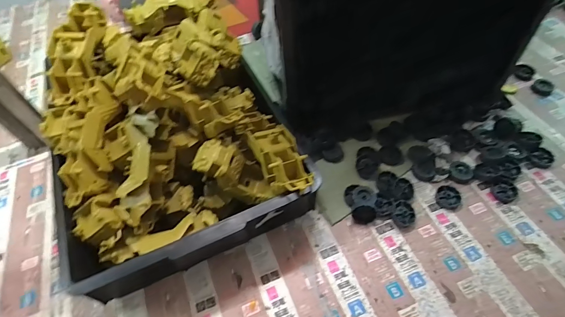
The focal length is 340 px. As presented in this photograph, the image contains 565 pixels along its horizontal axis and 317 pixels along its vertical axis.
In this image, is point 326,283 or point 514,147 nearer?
point 326,283

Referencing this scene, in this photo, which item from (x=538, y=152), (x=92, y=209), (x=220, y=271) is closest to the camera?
(x=92, y=209)

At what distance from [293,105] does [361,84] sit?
0.152 meters

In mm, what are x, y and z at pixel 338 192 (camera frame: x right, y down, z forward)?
(93, 56, 552)

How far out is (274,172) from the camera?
462mm

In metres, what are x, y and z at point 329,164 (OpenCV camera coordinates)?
(0.082, 0.011, 0.582)

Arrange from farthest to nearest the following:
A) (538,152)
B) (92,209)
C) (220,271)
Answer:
(538,152) → (220,271) → (92,209)

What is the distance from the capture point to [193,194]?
50.8 cm

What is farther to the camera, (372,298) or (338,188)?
(338,188)

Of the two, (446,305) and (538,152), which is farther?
(538,152)

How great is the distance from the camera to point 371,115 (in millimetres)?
622

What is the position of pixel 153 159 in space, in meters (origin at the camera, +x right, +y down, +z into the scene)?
(-0.181, 0.002, 0.470)

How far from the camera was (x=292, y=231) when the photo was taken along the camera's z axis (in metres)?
0.521

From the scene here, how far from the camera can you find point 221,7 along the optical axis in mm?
918

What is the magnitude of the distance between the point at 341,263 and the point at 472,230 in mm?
205

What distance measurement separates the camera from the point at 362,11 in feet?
2.016

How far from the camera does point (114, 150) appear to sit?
48.0 centimetres

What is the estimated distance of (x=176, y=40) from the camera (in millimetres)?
546

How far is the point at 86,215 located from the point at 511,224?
1.967 feet

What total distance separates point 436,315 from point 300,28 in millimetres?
531

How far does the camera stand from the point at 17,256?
1.688ft

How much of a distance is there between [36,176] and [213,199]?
355 mm

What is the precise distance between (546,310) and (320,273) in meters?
0.295
